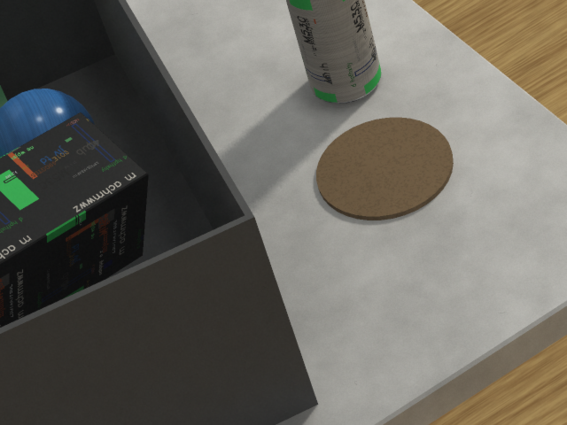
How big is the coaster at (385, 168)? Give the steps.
Actual span ≈ 9.5 cm
Edge pixels: (318, 187), (451, 150)
Span in pixels = sqrt((451 - 318)^2 + (187 - 150)^2) = 138 px
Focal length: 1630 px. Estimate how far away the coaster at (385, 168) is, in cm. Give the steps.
Distance from the camera = focal length * actual span / span in pixels = 1630 * 9.5 / 138 = 112.2 cm
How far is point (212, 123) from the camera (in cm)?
119.7
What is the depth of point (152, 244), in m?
1.12
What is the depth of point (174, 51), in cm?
126.4
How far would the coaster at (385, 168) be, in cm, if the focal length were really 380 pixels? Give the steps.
Distance from the camera = focal length * actual span / span in pixels = 380 * 9.5 / 138 = 26.2 cm
